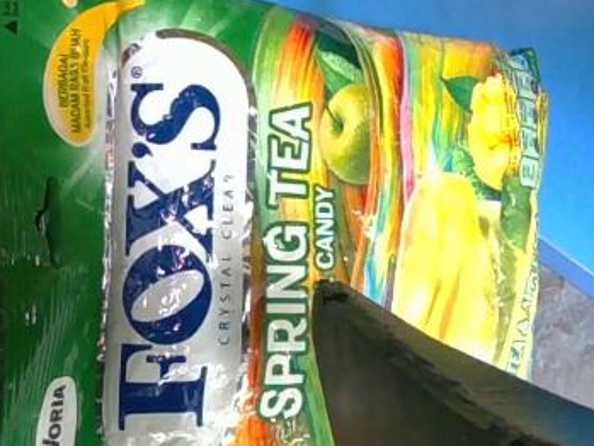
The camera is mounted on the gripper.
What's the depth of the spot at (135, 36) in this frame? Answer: The spot at (135, 36) sits about 15.6 centimetres away.
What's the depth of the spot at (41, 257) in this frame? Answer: The spot at (41, 257) sits about 14.5 centimetres away.
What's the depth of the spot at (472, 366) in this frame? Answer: The spot at (472, 366) sits about 10.5 centimetres away.
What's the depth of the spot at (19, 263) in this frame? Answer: The spot at (19, 263) sits about 14.3 centimetres away.
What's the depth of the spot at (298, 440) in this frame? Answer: The spot at (298, 440) sits about 17.5 centimetres away.
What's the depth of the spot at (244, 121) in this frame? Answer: The spot at (244, 121) sits about 16.6 centimetres away.
